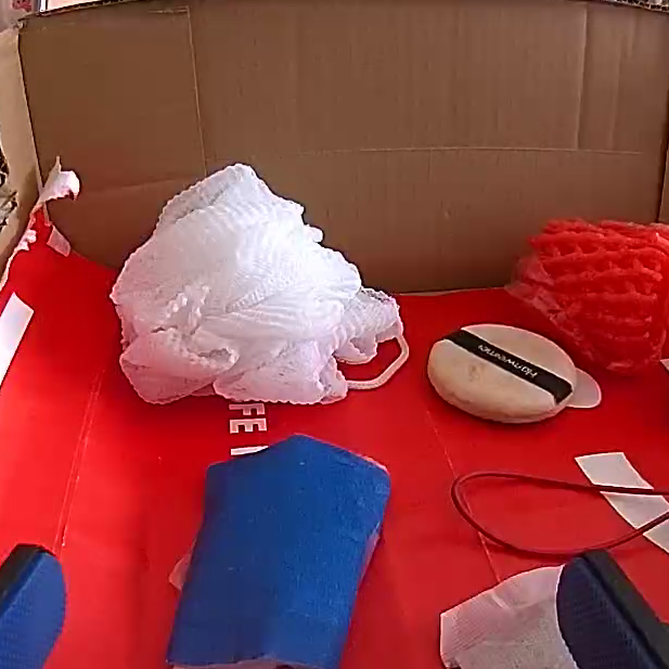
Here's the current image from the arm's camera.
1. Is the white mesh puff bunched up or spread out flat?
It is bunched up into a loose, ruffled heap.
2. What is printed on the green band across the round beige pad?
The band is black, not green, with pale lettering on it.
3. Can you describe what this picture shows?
A white mesh puff, a blue piece of material, a round beige pad with a black band and a red netted item sit on a red surface in front of a cardboard wall, with two blue gripper fingers at the lower edges.
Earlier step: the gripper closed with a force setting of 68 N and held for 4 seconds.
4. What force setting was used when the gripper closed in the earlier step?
68 N
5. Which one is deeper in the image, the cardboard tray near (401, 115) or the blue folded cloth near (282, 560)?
The cardboard tray.
